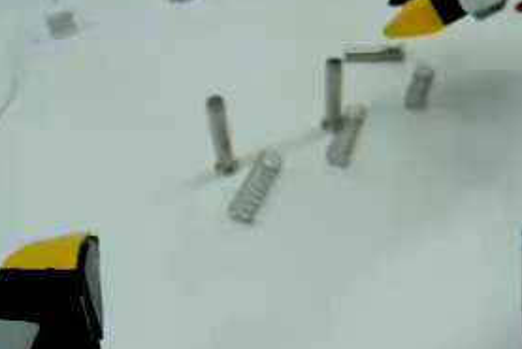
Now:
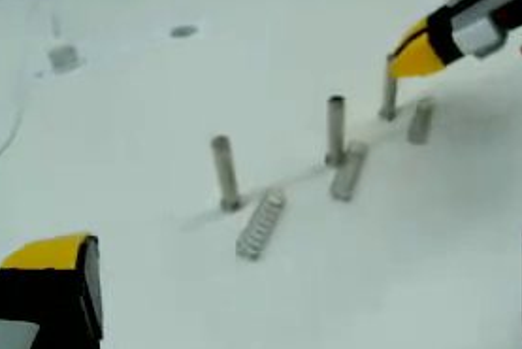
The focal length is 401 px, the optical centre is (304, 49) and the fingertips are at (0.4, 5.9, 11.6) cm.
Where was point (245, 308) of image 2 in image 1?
[239, 274]
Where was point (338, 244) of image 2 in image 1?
[334, 210]
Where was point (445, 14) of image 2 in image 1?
out of view
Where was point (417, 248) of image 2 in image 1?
[414, 216]
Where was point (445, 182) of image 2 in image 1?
[443, 150]
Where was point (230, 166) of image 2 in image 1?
[225, 129]
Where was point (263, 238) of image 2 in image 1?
[257, 201]
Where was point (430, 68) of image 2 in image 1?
[430, 28]
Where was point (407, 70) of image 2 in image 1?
[407, 30]
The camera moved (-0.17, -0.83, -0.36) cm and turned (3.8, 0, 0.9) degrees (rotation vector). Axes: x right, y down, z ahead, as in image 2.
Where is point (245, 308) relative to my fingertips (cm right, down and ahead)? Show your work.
In image 1: (239, 274)
Lens distortion: too large to triangulate
Estimated depth ≈ 18.9 cm
Right of the camera ≈ -3.3 cm
Down from the camera ≈ 14.5 cm
From the fingertips = (right, down, depth) - fingertips = (-3.3, 14.5, 18.9) - (0.4, 5.9, 11.6) = (-3.7, 8.6, 7.3) cm
Would the fingertips close on that exact spot? no
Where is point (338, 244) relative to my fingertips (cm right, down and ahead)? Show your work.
In image 1: (334, 210)
Lens distortion: too large to triangulate
Estimated depth ≈ 23.0 cm
Right of the camera ≈ 2.1 cm
Down from the camera ≈ 12.2 cm
From the fingertips = (right, down, depth) - fingertips = (2.1, 12.2, 23.0) - (0.4, 5.9, 11.6) = (1.7, 6.3, 11.4) cm
Would the fingertips close on that exact spot? no
